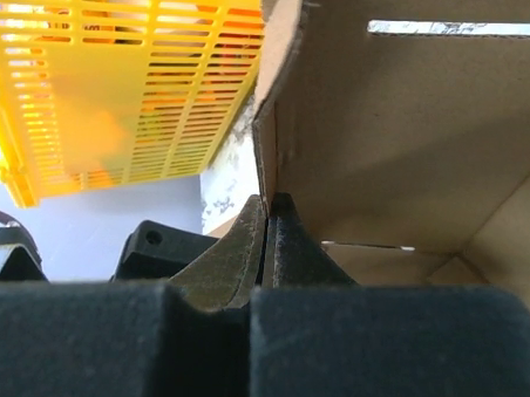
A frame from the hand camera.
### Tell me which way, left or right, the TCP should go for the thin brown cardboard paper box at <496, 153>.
right

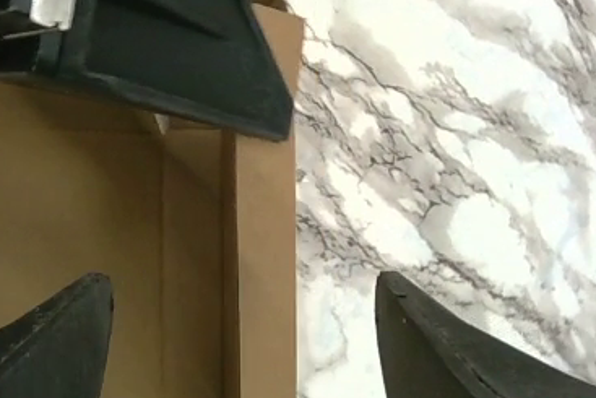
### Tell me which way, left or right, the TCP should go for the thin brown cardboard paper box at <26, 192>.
left

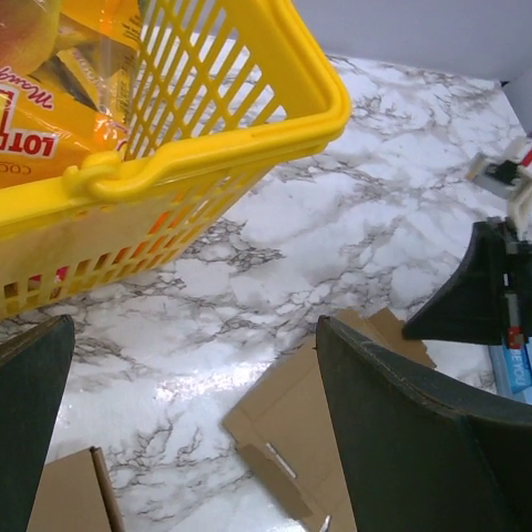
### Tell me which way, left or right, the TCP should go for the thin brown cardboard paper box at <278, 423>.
right

